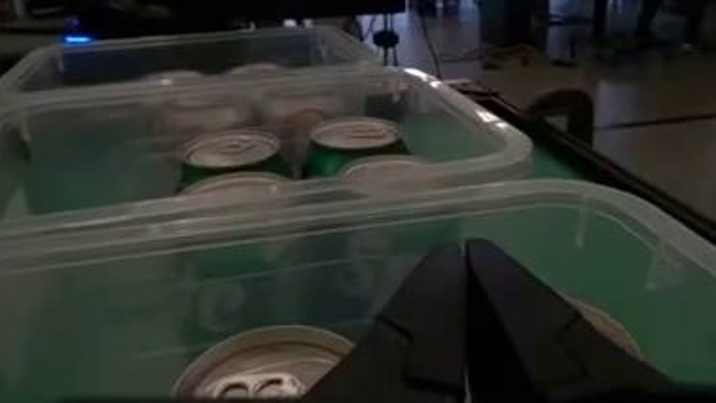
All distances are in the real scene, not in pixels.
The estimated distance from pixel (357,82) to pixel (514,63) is 448.0 centimetres.
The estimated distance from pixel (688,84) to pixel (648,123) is 93.7 centimetres.
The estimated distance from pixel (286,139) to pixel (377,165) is 9.3 centimetres.
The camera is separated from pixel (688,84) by 396.6 centimetres.
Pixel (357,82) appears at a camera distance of 39.4 centimetres.
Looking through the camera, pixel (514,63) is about 460.2 centimetres away.
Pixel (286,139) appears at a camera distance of 38.0 centimetres.
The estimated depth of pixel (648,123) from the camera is 332.8 centimetres.
